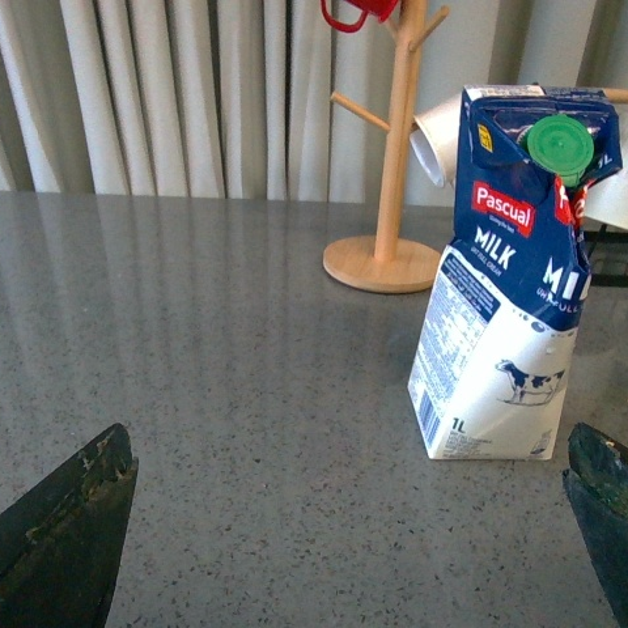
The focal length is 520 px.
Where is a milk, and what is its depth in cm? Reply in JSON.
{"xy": [513, 281], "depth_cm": 24.8}
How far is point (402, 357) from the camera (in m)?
0.40
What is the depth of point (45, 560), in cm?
6.9
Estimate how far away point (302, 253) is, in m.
0.57
